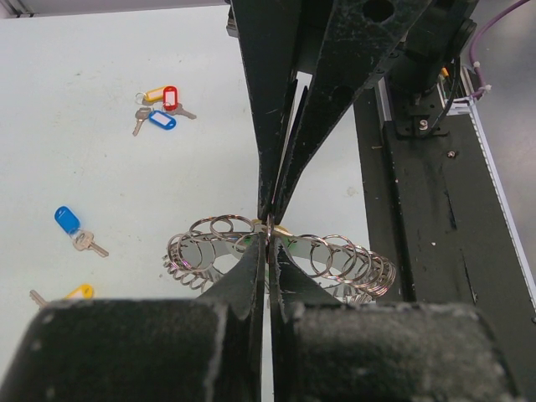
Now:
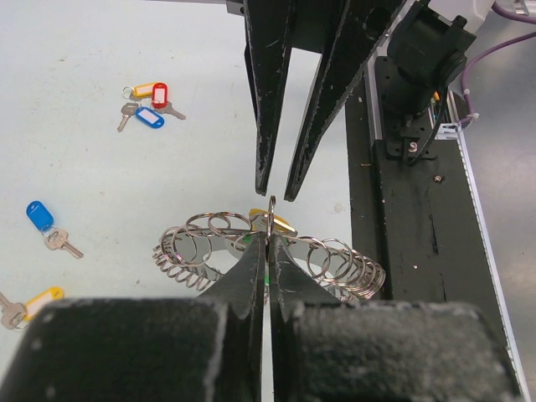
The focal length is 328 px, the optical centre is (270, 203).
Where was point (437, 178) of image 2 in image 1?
[451, 154]
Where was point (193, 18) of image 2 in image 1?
[198, 21]
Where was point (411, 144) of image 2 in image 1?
[421, 122]
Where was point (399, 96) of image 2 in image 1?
[406, 75]
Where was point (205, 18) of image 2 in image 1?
[209, 20]
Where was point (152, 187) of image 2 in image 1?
[169, 185]
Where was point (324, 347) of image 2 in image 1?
on the gripper
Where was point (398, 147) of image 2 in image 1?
[408, 127]
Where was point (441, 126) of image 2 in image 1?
[453, 101]
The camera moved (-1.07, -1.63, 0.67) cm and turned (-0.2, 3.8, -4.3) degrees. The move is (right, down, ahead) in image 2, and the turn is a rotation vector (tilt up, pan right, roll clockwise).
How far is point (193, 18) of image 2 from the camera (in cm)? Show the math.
Match in image 1: (198, 21)
Lens distortion: small
With the camera's turn undone = (198, 21) rotated by (0.2, -3.8, 4.3) degrees = (189, 11)
Parallax in y = 11 - 18 = -7 px, too small to triangulate
Depth by eye ≈ 59.5 cm
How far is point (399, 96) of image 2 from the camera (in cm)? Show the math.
Match in image 1: (406, 75)
Lens distortion: small
With the camera's turn undone = (406, 75) rotated by (0.2, -3.8, 4.3) degrees = (390, 86)
Parallax in y = 86 - 96 = -10 px
Pixels from centre = 86 - 203 = -117 px
Depth = (focal length × move down - pixels from centre × move ahead) / parallax = (328 × (-1.63) - (-117) × 0.67) / (-10) = (-534.64 - (-78.39)) / (-10) = -456.25 / (-10) = 45.6 cm
